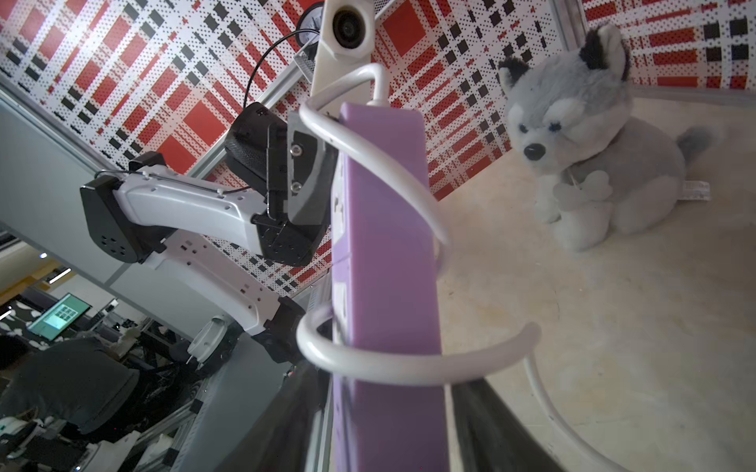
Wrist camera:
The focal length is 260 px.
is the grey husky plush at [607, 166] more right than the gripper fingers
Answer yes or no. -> yes
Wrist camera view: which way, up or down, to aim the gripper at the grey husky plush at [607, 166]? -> The answer is up.
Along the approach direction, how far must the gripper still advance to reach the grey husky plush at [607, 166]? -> That'd be 22.5 cm.
